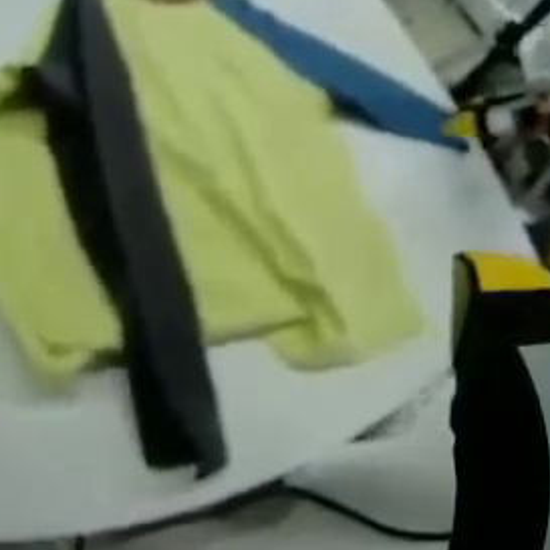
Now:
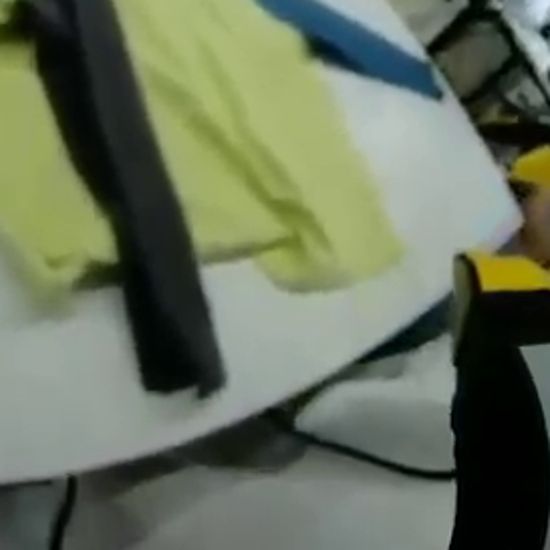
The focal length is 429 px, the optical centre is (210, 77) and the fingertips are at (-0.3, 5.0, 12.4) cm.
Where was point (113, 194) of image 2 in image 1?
[120, 274]
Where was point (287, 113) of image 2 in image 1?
[305, 182]
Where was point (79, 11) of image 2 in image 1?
[90, 75]
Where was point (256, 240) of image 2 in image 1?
[268, 321]
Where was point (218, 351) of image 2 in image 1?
[222, 431]
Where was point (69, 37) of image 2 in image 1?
[79, 105]
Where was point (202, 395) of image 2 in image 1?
[203, 475]
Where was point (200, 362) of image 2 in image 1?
[202, 441]
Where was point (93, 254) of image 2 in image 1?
[99, 342]
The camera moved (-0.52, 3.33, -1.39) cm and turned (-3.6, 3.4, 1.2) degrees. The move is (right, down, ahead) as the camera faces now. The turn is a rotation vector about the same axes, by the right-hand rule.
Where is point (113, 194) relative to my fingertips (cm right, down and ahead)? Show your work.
Match in image 1: (120, 274)
Lens distortion: too large to triangulate
Estimated depth ≈ 23.2 cm
Right of the camera ≈ -5.5 cm
Down from the camera ≈ 6.6 cm
Offset = (right, down, depth) − fingertips = (-5.5, 6.6, 23.2) − (-0.3, 5.0, 12.4) = (-5.2, 1.6, 10.8) cm
Is that point where the fingertips would close? no
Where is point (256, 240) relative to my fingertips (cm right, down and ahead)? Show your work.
Match in image 1: (268, 321)
Lens distortion: too large to triangulate
Estimated depth ≈ 26.9 cm
Right of the camera ≈ 3.1 cm
Down from the camera ≈ 10.8 cm
Offset = (right, down, depth) − fingertips = (3.1, 10.8, 26.9) − (-0.3, 5.0, 12.4) = (3.4, 5.8, 14.5) cm
Is that point where the fingertips would close? no
